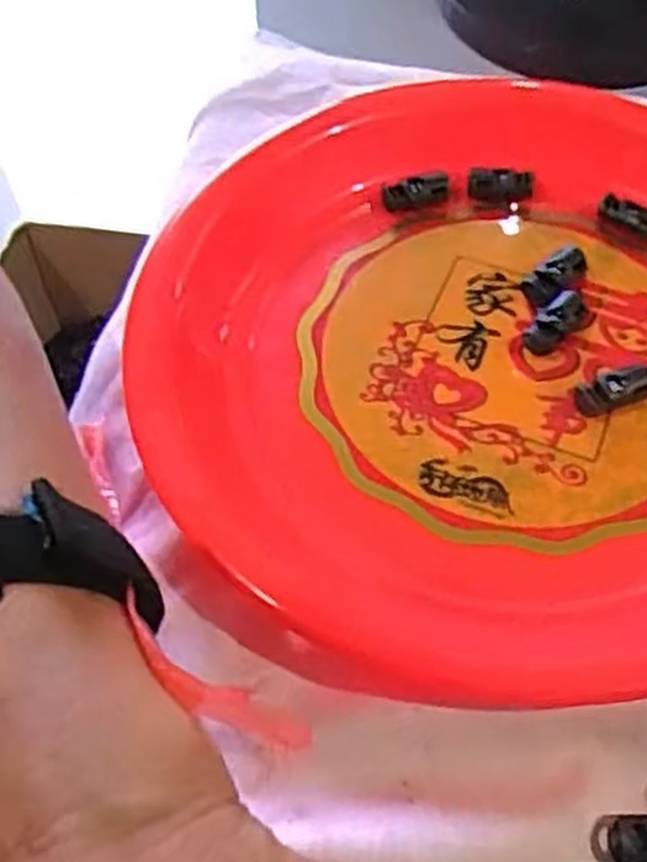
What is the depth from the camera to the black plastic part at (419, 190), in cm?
36.8
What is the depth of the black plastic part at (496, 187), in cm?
37.3
